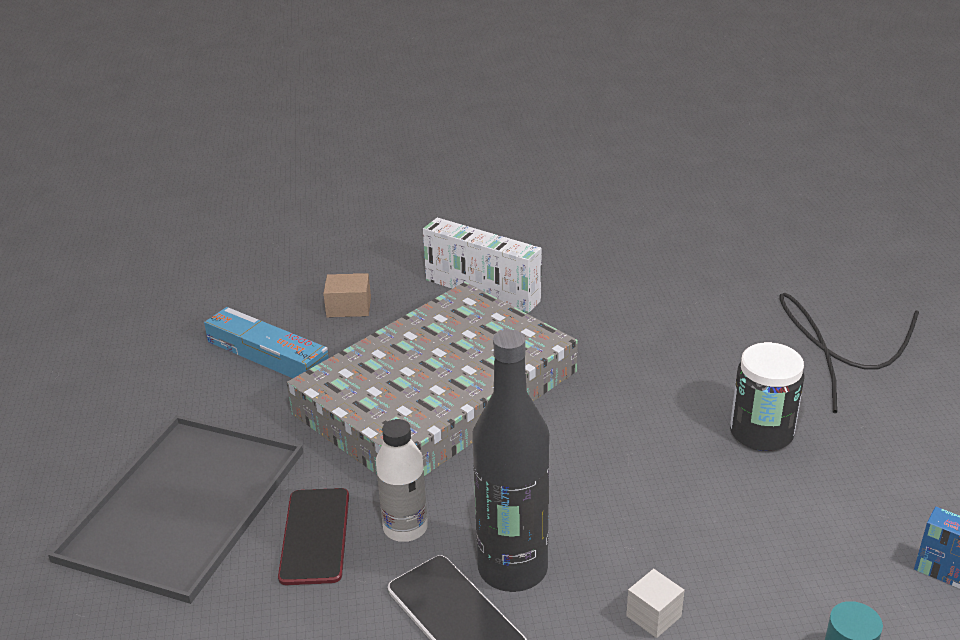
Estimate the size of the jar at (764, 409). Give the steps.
True size ~ 12.9 cm
Endpoints: (759, 450), (775, 343)
Apparent size = sqrt((775 - 759)**2 + (450 - 343)**2) = 108 px
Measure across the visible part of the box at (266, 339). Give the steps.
True size ~ 5.4 cm
Endpoints: (257, 362), (272, 325)
Apparent size = sqrt((272 - 257)**2 + (362 - 325)**2) = 40 px
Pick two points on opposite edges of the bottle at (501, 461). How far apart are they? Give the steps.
True size ~ 7.3 cm
Endpoints: (473, 461), (548, 461)
Apparent size = 548 - 473 = 75 px
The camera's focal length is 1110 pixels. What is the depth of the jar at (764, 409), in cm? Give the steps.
Distance from the camera = focal length * true size / apparent size = 1110 * 12.9 / 108 = 132.6 cm
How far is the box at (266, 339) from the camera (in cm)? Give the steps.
Distance from the camera = focal length * true size / apparent size = 1110 * 5.4 / 40 = 149.8 cm
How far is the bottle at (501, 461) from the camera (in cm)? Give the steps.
Distance from the camera = focal length * true size / apparent size = 1110 * 7.3 / 75 = 108.0 cm
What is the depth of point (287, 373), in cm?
148.4
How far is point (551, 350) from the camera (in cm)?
142.9
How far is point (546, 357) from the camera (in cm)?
141.7
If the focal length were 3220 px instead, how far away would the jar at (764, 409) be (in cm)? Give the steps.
Distance from the camera = focal length * true size / apparent size = 3220 * 12.9 / 108 = 384.6 cm
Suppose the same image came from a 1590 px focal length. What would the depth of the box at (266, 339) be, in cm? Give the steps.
Distance from the camera = focal length * true size / apparent size = 1590 * 5.4 / 40 = 214.7 cm
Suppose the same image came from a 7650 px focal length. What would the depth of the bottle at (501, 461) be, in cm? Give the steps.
Distance from the camera = focal length * true size / apparent size = 7650 * 7.3 / 75 = 744.6 cm
